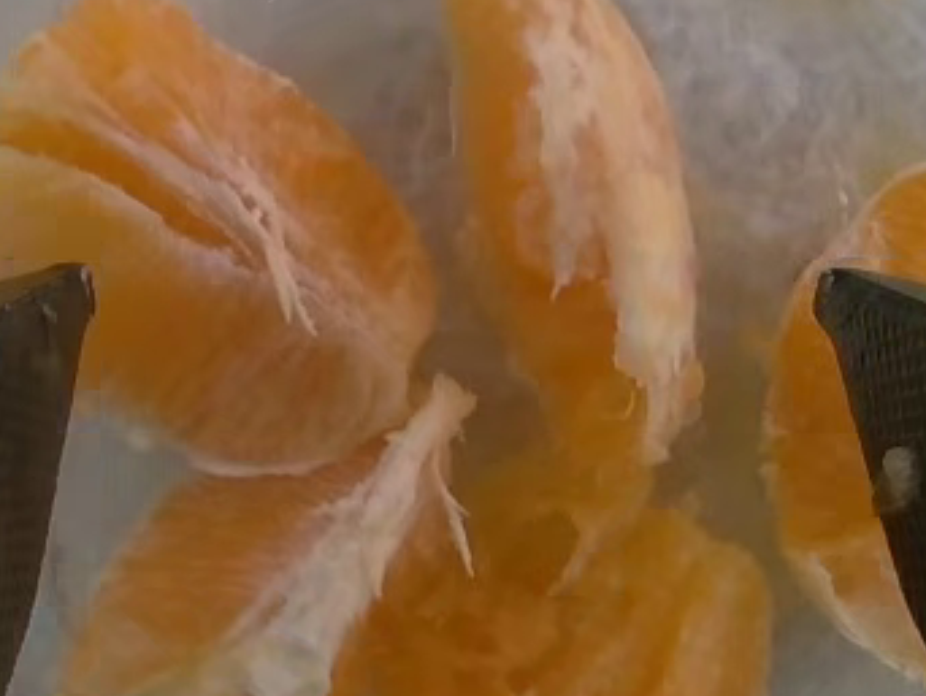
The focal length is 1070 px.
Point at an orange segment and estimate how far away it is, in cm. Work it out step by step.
Pixel: (134, 150)
Edges: (84, 386), (316, 106)
Span in pixels = sqrt((316 - 84)^2 + (386 - 106)^2) = 364 px
Real span: about 3.7 cm
Distance = focal length * real span / span in pixels = 1070 * 3.7 / 364 = 10.9 cm
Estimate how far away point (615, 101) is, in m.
0.109
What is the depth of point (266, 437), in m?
0.107
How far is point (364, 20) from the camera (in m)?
0.136
